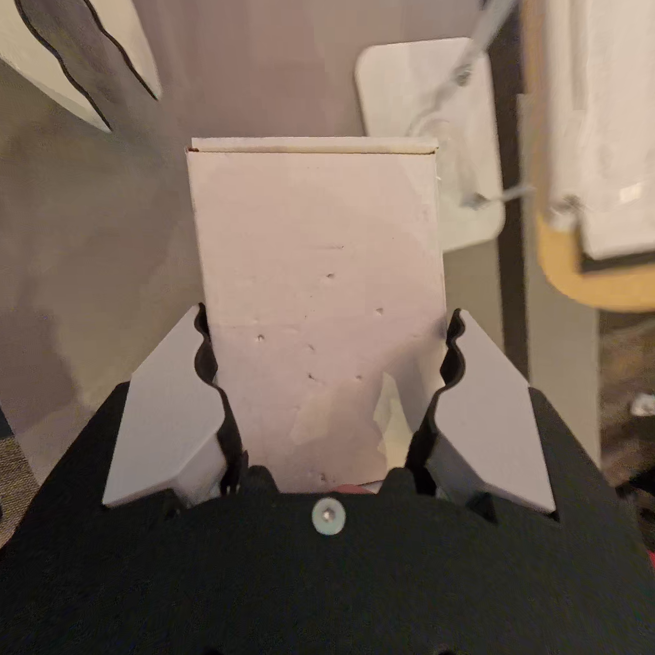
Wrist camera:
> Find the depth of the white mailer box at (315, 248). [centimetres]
11.3 cm.
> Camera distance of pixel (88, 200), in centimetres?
24.9 cm.
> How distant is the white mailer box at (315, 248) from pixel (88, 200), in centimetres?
26.5 cm.
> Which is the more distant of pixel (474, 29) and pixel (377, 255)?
Pixel (474, 29).
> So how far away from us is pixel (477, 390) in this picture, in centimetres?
8.1 cm.
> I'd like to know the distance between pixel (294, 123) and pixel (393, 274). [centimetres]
25.8 cm.
